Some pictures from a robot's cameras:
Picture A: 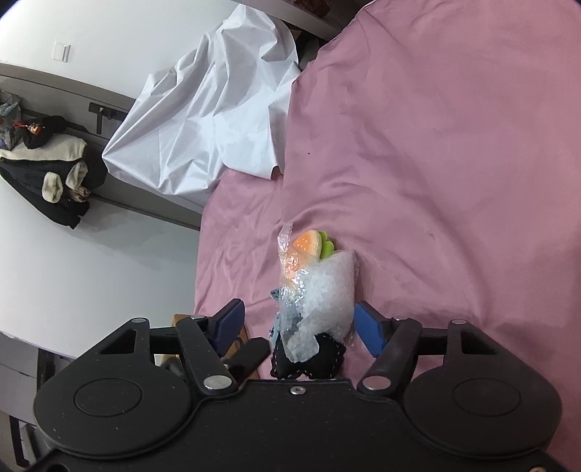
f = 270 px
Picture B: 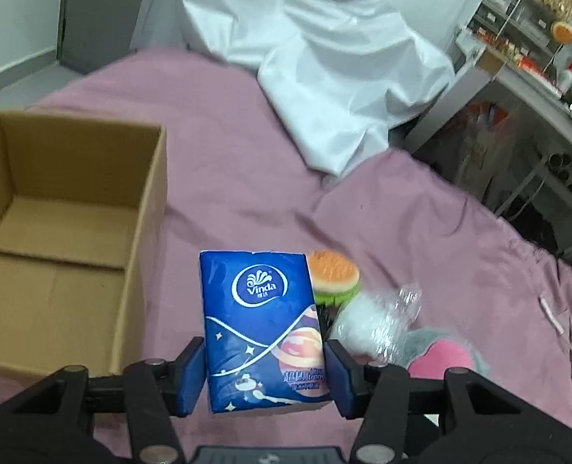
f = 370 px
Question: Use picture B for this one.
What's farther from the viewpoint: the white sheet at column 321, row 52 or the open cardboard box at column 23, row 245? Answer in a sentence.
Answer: Looking at the white sheet at column 321, row 52 and the open cardboard box at column 23, row 245, the one further back is the white sheet.

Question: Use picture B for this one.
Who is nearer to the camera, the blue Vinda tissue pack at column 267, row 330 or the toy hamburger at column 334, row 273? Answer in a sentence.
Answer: The blue Vinda tissue pack at column 267, row 330 and the toy hamburger at column 334, row 273 differ in depth, and the closer of them is the blue Vinda tissue pack.

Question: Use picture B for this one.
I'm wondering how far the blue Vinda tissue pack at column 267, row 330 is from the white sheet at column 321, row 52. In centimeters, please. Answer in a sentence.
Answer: The white sheet at column 321, row 52 and the blue Vinda tissue pack at column 267, row 330 sit about 59.5 centimetres from each other.

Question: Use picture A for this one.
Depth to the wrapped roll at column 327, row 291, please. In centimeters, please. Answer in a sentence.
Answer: The wrapped roll at column 327, row 291 is at a depth of 16.8 centimetres.

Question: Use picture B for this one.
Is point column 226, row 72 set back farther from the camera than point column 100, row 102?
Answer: Yes

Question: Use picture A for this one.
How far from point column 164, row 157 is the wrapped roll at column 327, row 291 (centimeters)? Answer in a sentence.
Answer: The wrapped roll at column 327, row 291 and point column 164, row 157 sit about 63.8 centimetres from each other.

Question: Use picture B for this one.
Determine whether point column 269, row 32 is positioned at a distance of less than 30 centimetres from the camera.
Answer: No

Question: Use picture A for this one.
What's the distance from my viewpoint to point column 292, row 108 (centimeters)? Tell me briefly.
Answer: Point column 292, row 108 sits 34.6 centimetres from the camera.

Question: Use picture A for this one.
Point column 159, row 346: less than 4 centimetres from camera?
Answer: No

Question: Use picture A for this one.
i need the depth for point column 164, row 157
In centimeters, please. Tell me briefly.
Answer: The depth of point column 164, row 157 is 62.6 centimetres.

